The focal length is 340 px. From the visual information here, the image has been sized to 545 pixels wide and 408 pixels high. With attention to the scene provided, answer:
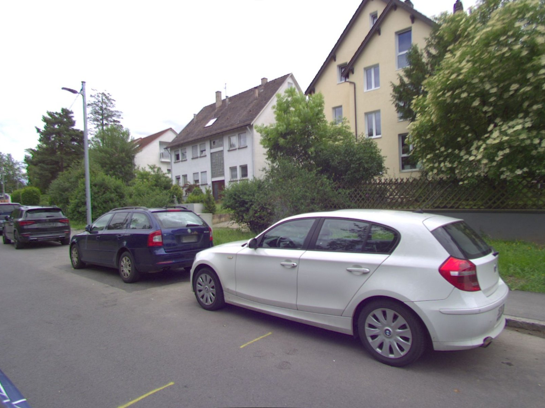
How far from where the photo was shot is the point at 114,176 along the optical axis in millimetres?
41817

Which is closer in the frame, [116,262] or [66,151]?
[116,262]

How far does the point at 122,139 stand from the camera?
44271 millimetres

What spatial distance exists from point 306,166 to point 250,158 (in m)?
16.3

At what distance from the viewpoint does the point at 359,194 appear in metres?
12.4

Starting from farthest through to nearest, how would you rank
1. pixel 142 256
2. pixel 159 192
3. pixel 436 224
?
pixel 159 192 > pixel 436 224 > pixel 142 256

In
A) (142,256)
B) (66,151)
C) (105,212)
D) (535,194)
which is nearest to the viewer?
(142,256)

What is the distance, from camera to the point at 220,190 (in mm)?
32572

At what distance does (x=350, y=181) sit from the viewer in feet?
40.5

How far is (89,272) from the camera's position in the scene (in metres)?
7.63

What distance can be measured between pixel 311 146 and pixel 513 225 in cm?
651

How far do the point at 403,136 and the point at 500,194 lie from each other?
41.3 ft

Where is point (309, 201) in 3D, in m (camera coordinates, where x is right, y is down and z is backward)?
(1.25, -0.10, -11.51)

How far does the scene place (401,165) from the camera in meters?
20.7

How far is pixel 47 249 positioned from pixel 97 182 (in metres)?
15.8

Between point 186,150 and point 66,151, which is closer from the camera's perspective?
point 186,150

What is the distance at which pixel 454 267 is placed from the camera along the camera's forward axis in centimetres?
306

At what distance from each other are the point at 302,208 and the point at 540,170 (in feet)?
19.4

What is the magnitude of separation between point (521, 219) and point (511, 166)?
7.49 feet

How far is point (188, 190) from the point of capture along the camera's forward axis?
119 feet

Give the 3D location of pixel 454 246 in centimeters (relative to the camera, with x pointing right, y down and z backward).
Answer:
(172, 39, -329)

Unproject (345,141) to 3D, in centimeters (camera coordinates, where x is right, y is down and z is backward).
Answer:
(351, -295, -1658)

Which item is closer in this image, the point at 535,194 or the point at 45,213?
the point at 535,194
